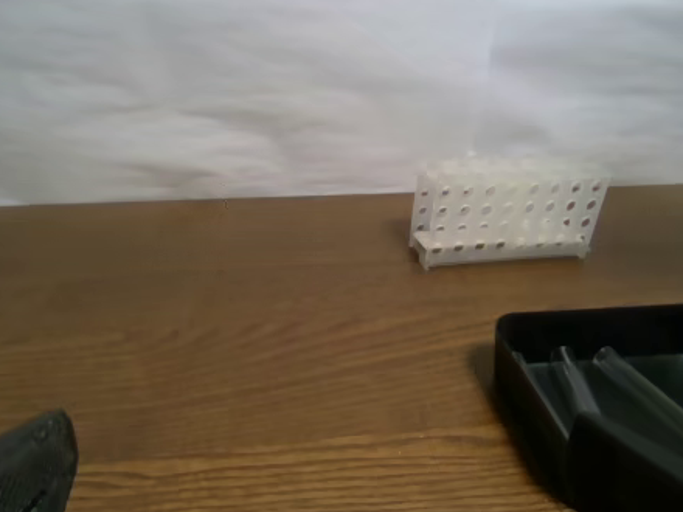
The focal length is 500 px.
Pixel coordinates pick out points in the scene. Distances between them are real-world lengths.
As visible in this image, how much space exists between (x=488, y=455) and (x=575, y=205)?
28.6 centimetres

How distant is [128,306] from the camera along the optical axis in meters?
0.42

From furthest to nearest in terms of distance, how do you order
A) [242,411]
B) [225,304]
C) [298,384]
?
[225,304] → [298,384] → [242,411]

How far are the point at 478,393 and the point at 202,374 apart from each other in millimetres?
195

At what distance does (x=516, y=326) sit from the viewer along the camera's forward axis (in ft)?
1.18

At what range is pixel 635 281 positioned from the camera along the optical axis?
1.616ft

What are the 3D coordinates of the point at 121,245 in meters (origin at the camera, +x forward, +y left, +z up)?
(0.509, 0.227, 0.010)

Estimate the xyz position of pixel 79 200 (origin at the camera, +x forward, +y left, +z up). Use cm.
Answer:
(59.6, 31.8, 6.7)

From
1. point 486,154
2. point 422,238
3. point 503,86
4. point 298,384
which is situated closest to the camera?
point 298,384

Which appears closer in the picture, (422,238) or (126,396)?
(126,396)

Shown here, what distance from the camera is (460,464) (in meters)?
0.30

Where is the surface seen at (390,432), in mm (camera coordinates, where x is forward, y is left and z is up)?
(318, -31, -111)

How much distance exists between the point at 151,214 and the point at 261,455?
367mm

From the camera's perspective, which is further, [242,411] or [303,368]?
[303,368]

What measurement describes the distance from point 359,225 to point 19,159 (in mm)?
399

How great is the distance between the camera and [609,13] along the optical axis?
59.1 centimetres

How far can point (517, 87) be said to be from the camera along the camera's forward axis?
0.62m

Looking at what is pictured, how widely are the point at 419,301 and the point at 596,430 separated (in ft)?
1.17

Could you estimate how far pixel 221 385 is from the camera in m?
0.34

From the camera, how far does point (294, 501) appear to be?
0.891 feet

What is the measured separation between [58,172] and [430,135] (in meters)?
0.45

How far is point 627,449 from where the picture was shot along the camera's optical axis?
8.2cm

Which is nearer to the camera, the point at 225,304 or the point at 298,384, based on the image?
the point at 298,384
